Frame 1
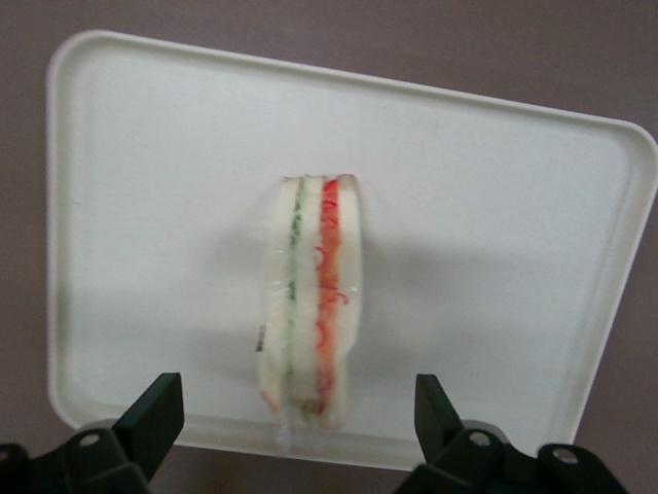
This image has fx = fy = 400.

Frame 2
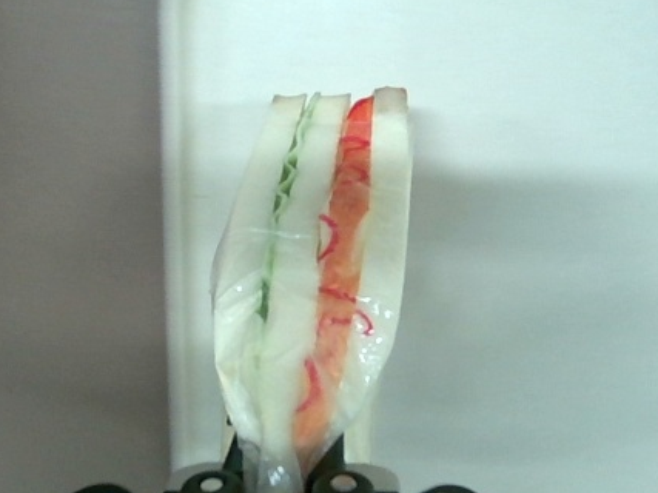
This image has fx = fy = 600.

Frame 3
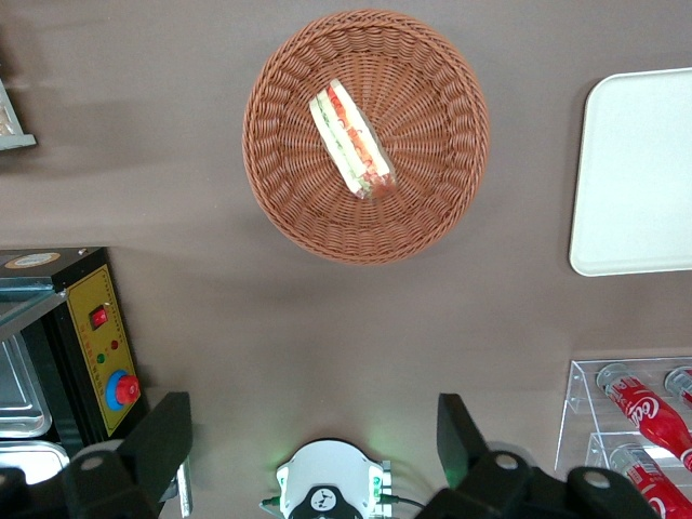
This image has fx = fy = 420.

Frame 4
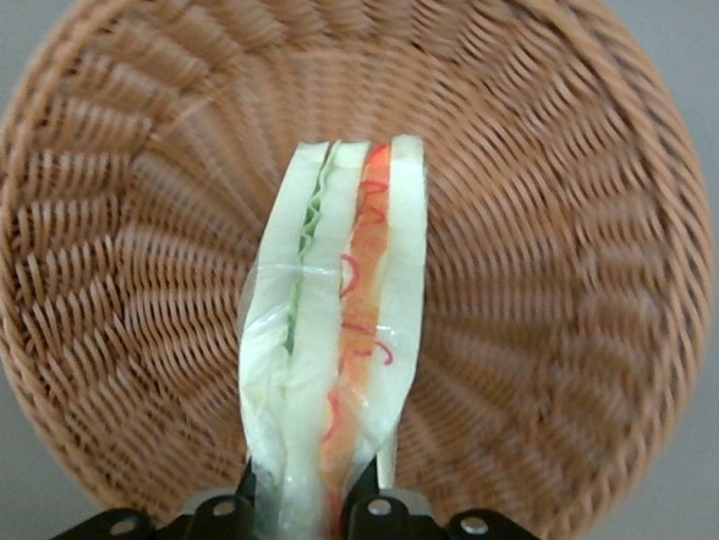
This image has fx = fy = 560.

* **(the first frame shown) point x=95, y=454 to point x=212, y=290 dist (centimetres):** 17.5
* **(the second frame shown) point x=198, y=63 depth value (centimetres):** 22.9
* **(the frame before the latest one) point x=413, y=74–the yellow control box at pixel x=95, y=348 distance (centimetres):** 55.2
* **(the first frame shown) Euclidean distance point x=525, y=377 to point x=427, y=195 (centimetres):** 15.5
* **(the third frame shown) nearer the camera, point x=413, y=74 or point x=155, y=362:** point x=413, y=74
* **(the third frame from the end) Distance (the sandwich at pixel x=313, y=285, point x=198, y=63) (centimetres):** 12.7
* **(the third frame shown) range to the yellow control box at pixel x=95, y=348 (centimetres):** 57.1
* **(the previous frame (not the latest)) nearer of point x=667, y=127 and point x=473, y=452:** point x=473, y=452
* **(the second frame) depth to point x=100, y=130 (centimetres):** 24.0
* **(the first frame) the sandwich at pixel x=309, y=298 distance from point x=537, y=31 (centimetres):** 21.0
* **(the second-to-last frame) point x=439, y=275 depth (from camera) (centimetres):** 61.0
